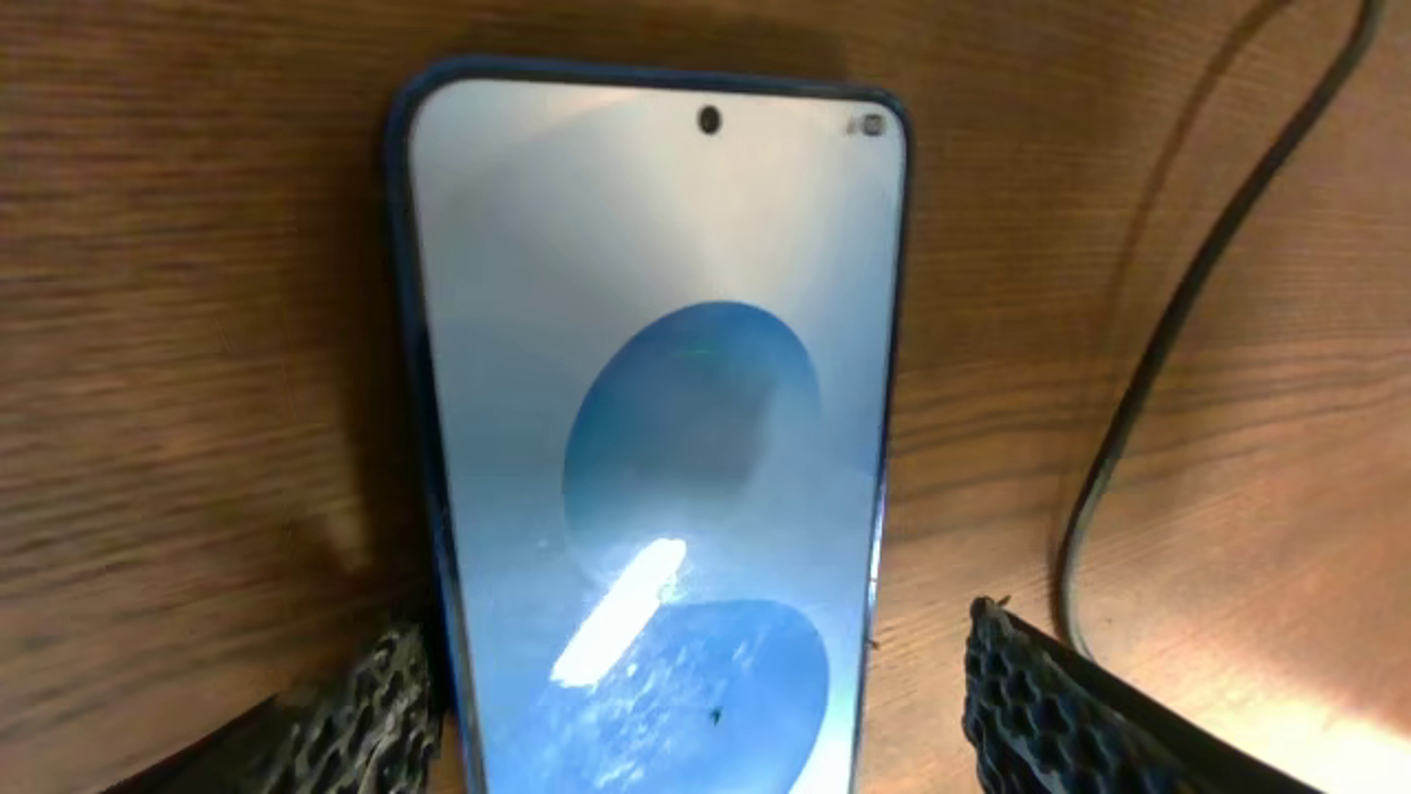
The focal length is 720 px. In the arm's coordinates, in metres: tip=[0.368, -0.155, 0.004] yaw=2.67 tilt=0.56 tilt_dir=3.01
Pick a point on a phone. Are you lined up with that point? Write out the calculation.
Phone: pixel (649, 217)
Going straight down, the gripper lands at: (661, 610)
Offset right in the image ~ -0.001 m
Offset up in the image ~ 0.055 m
Image right, in the arm's axes = (cos(yaw), sin(yaw)) = (cos(2.67), sin(2.67)) = (-0.891, 0.454)
Image up, in the arm's axes = (-sin(yaw), cos(yaw)) = (-0.454, -0.891)
Move = offset right * image right + offset up * image up = -0.001 * (-0.891, 0.454) + 0.055 * (-0.454, -0.891) = (-0.024, -0.049) m
New position = tip + move = (0.368, -0.155) + (-0.024, -0.049) = (0.344, -0.204) m
Length of the move = sqrt((-0.024)**2 + (-0.049)**2) = 0.055 m
Lined up (within 0.02 m)? 0.055 >= 0.02, so no
